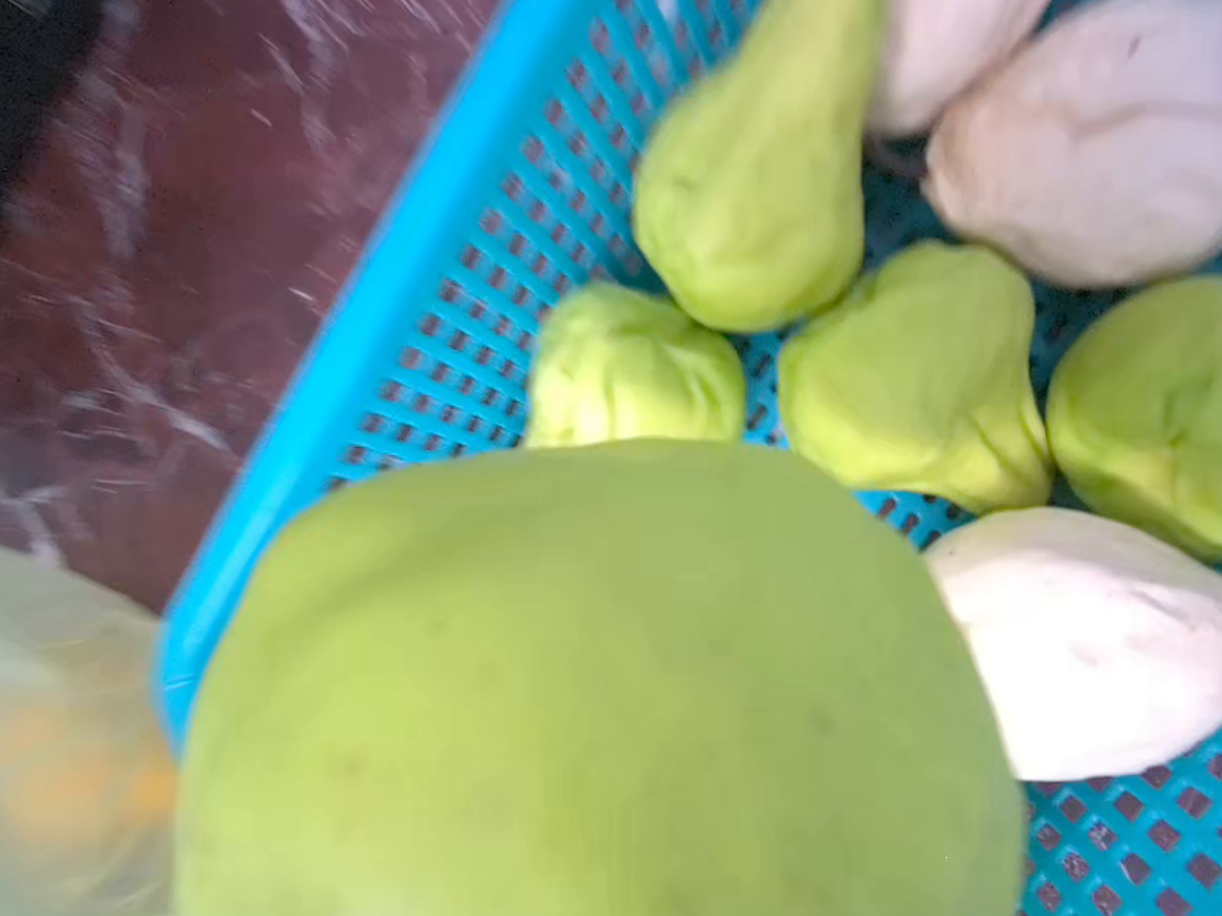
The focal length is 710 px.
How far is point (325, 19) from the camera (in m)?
0.317
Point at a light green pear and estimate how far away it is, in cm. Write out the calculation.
Pixel: (750, 211)
Endpoints: (657, 126), (861, 144)
Size in pixels = √((861 − 657)² + (144 − 126)²) = 205 px
True size ≈ 5.8 cm
Depth = focal length × true size / size in pixels = 710 × 5.8 / 205 = 20.1 cm
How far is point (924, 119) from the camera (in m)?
0.203
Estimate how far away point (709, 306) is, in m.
0.215
